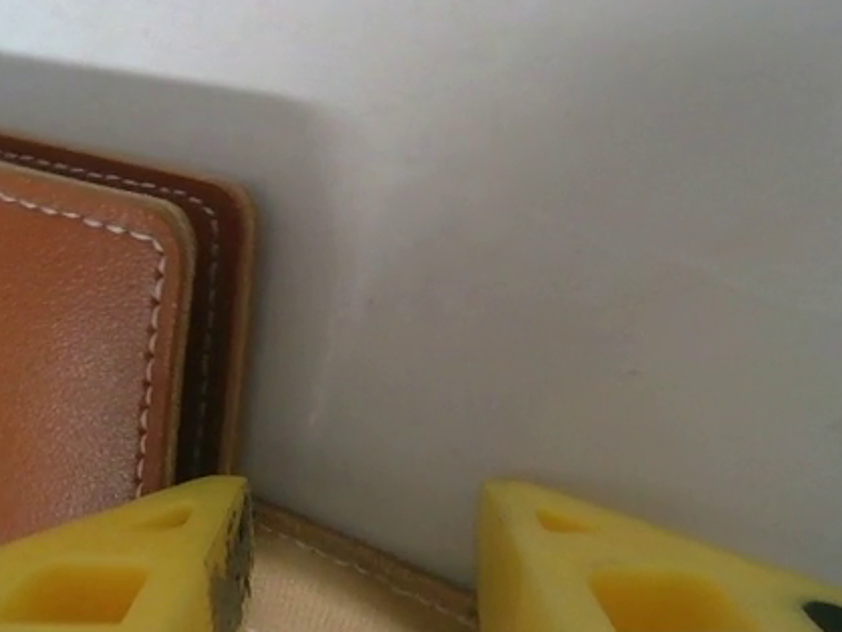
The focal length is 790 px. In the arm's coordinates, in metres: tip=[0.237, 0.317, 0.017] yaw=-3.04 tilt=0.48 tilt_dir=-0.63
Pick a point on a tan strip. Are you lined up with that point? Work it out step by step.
Tan strip: pixel (337, 614)
Where the gripper would land: (376, 498)
Gap right in the picture ≈ -0.002 m
Gap up in the picture ≈ -0.013 m
Picture right, in the arm's axes = (cos(yaw), sin(yaw)) = (cos(-3.04), sin(-3.04)) = (-0.995, -0.101)
Picture up, in the arm's axes = (-sin(yaw), cos(yaw)) = (0.101, -0.995)
Move = gap right × picture right + gap up × picture up = -0.002 × (-0.995, -0.101) + (-0.013) × (0.101, -0.995) = (0.001, 0.013) m
Goal = tip + move = (0.237, 0.317) + (0.001, 0.013) = (0.238, 0.330) m
Distance to move = √(0.001² + 0.013²) = 0.013 m
Lined up (within 0.02 m)? 0.013 < 0.02, so yes
